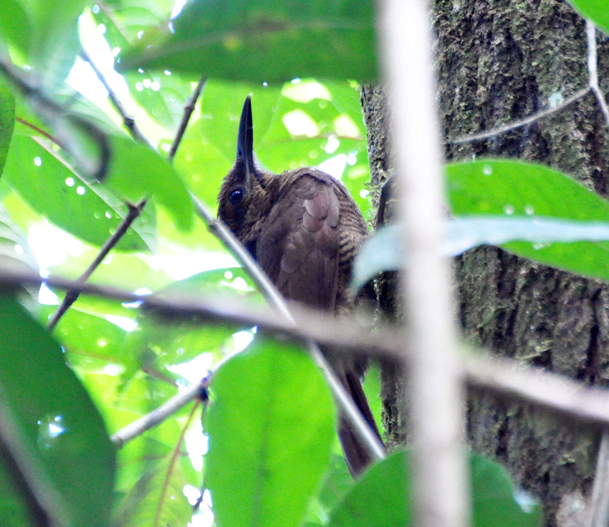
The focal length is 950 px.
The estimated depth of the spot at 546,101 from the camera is 0.777 metres.
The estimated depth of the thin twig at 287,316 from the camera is 0.558 metres.
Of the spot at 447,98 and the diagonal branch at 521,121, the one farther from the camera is the spot at 447,98.
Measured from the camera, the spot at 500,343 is 0.747 metres away.
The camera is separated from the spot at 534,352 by 0.724 metres.
